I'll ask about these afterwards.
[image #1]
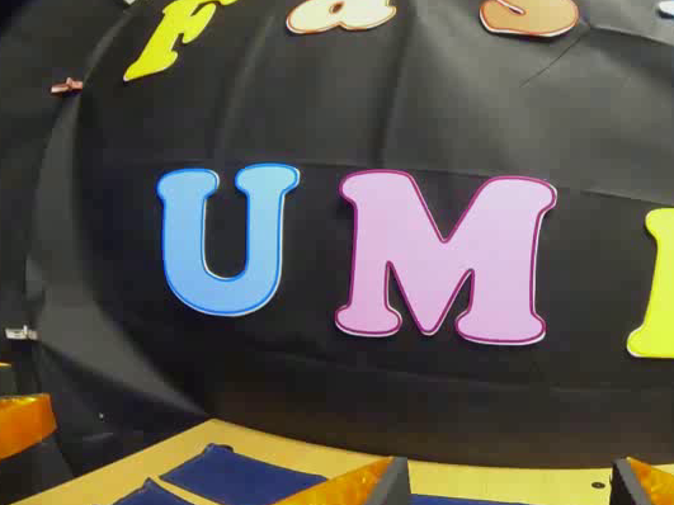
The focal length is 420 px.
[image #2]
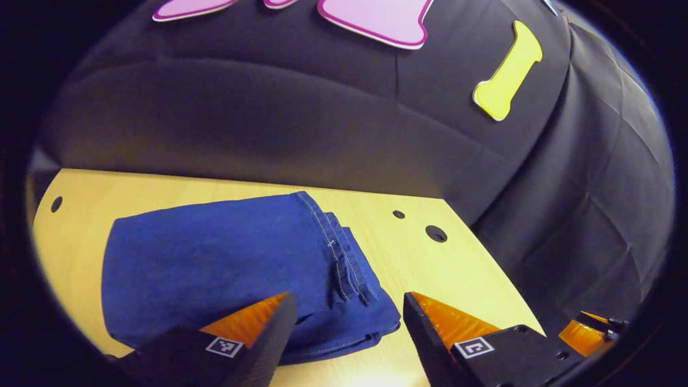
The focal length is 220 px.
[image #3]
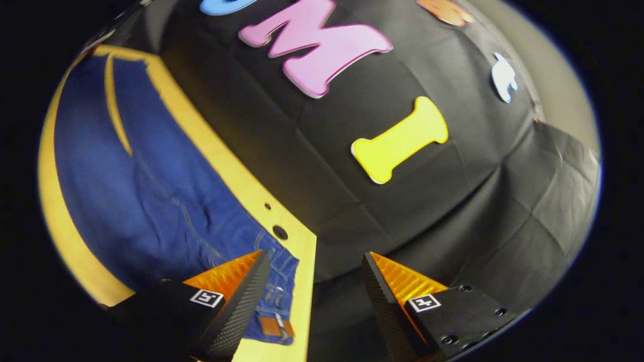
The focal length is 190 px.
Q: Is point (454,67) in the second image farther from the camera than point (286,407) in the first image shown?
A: No
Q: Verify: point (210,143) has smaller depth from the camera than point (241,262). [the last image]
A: No
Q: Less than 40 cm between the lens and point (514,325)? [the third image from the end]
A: No
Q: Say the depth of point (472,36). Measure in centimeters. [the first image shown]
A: ~65.3 cm
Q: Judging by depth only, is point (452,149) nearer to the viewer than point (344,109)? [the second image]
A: No
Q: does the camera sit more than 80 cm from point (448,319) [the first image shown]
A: No
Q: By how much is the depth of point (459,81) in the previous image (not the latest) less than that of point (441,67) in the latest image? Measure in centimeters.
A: 11.7 cm
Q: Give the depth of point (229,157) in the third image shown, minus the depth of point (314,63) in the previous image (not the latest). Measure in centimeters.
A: 27.9 cm
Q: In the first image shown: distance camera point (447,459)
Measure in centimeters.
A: ~65.3 cm
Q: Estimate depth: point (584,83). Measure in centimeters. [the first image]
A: ~57.4 cm
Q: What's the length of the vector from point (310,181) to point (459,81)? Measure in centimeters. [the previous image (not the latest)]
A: ~32.8 cm
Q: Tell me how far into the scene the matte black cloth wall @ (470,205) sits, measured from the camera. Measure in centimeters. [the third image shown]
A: ~57.1 cm
